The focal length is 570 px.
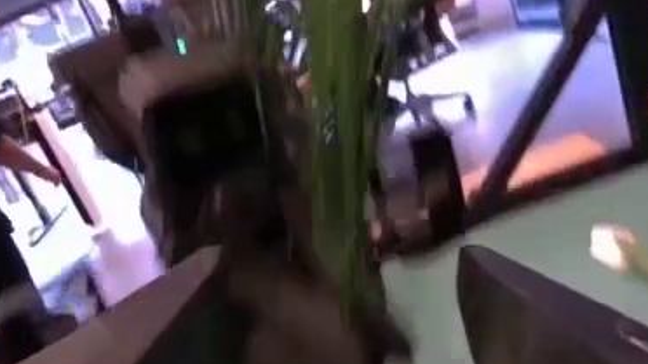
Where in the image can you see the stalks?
[340, 84]

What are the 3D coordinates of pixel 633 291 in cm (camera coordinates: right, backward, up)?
(26.6, -50.2, -9.5)

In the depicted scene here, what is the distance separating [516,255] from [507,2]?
446.3 centimetres

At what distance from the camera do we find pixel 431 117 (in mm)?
3533

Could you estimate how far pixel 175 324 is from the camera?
7.5 cm

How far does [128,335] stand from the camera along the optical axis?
0.069 meters

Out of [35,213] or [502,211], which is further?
[35,213]

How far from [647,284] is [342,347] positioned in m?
0.451

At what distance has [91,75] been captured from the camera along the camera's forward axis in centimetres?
24.4

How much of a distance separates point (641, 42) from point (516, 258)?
0.837 feet

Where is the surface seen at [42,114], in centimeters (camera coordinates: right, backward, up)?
(-188.7, -365.4, 45.5)

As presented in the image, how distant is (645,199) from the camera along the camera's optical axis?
61.1 cm

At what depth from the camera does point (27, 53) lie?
12.359 ft

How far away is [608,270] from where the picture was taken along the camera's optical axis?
0.536 meters

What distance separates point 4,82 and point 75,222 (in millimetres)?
1126

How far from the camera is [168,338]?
71mm

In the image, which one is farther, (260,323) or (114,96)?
(114,96)

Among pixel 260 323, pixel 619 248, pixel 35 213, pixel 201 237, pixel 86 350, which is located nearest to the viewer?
pixel 86 350
